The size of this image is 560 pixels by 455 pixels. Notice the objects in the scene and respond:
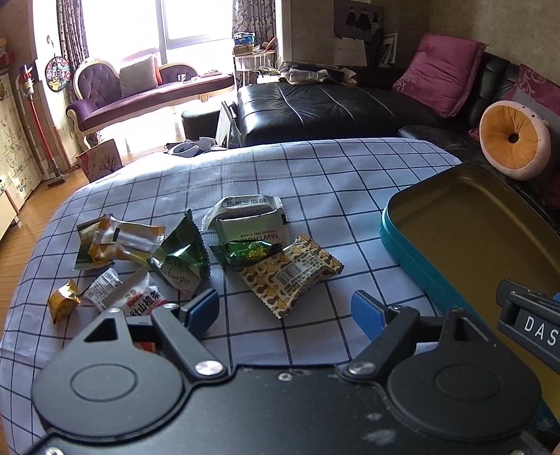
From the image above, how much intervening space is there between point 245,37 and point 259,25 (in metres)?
0.384

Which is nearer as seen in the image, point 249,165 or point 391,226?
point 391,226

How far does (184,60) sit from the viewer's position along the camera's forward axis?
2.134 m

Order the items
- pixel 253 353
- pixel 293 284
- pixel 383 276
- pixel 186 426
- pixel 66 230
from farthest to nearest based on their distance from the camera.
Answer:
pixel 66 230
pixel 383 276
pixel 293 284
pixel 253 353
pixel 186 426

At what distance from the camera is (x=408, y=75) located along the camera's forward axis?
4.733 ft

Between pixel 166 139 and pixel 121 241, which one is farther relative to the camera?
pixel 166 139

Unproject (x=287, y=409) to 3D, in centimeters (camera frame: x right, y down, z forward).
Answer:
(0.0, 3.9, 4.6)

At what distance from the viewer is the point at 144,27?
171.6cm

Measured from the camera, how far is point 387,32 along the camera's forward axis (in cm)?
167.5

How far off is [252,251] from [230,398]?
15.4cm

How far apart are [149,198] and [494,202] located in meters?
0.437

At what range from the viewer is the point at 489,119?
78.7 cm

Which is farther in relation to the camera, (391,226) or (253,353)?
(391,226)

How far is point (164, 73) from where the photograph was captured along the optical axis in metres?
2.067

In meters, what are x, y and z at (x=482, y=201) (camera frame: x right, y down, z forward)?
(0.255, -0.037, 0.272)

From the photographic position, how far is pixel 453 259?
0.709 feet

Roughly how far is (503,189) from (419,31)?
2254 mm

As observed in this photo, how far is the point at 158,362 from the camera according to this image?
0.187 ft

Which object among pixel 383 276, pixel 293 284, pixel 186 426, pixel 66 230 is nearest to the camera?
pixel 186 426

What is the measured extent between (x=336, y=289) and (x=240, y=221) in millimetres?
100

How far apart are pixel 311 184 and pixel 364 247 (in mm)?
101

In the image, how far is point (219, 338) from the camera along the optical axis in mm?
174

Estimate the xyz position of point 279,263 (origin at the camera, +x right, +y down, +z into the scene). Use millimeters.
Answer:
(-6, 25, 197)
